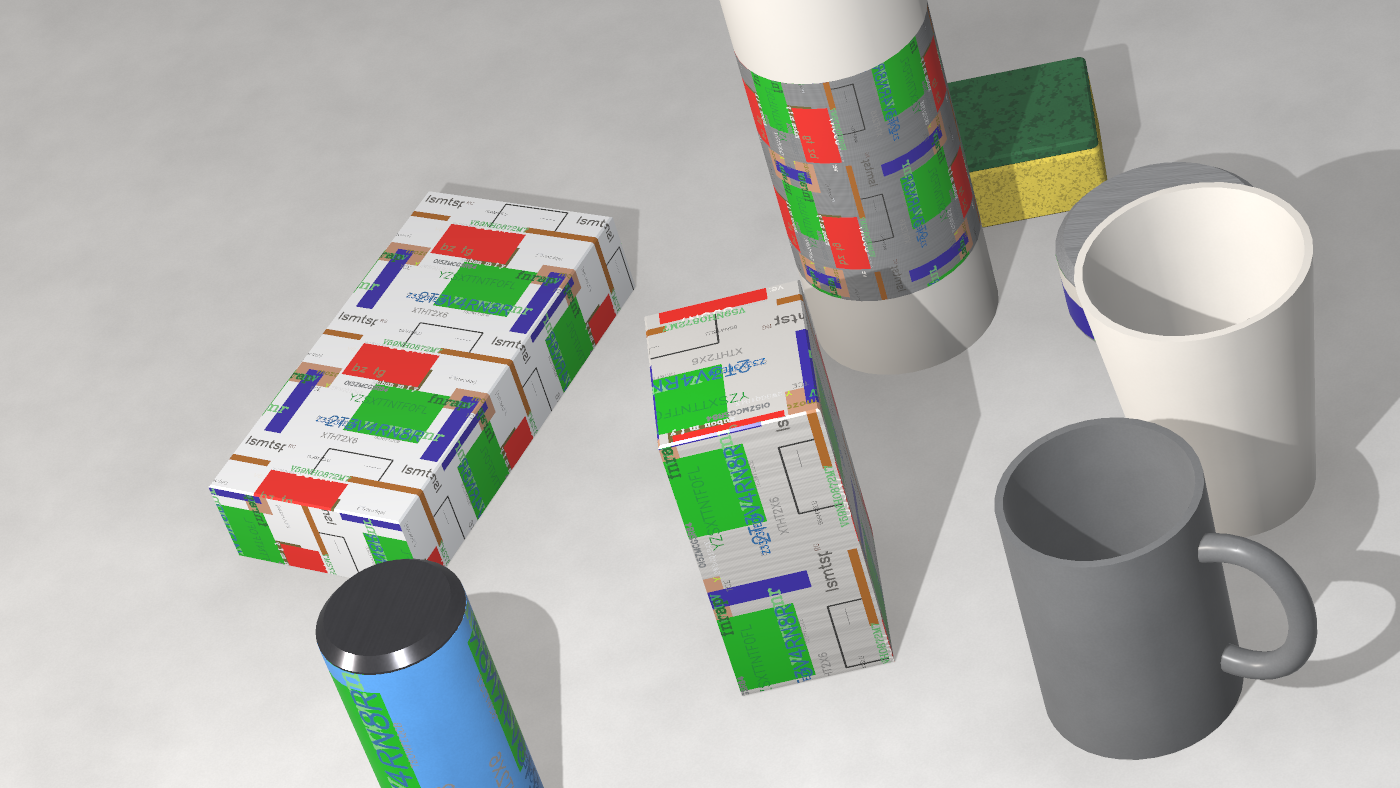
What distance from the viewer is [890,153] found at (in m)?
1.402

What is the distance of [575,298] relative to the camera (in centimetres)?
151.0

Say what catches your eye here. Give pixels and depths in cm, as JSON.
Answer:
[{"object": "mug", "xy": [1141, 612], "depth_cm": 124.7}, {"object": "cup", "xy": [1228, 373], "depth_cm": 129.5}]

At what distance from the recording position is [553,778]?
1356 millimetres

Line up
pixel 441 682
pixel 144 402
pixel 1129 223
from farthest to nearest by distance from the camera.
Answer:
pixel 144 402 → pixel 1129 223 → pixel 441 682

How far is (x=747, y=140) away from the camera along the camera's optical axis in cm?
161.0

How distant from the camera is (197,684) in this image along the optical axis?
1.439 metres

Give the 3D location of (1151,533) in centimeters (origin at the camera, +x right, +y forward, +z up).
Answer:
(16.1, 131.4, -5.0)

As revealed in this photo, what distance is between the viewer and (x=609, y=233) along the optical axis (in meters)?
1.527

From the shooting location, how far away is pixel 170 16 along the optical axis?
179.1cm

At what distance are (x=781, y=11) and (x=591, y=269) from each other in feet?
0.655

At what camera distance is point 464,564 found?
145.3 cm

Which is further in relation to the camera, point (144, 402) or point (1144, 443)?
point (144, 402)

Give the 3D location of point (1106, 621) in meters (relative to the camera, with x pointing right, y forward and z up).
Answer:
(0.138, 1.249, -0.077)

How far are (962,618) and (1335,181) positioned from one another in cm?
26.8

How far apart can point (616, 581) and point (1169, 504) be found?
23.8cm

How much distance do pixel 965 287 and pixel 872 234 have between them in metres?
0.056

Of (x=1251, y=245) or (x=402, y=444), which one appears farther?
(x=402, y=444)
